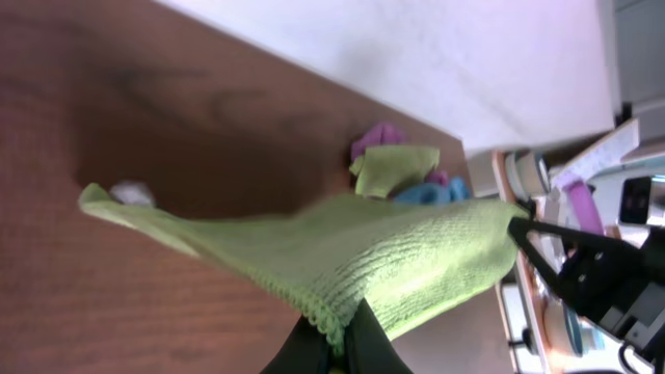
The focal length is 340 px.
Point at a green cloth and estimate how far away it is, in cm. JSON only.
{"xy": [393, 166], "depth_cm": 52.9}
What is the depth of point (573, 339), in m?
1.080
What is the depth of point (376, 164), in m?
0.521
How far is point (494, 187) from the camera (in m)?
1.267
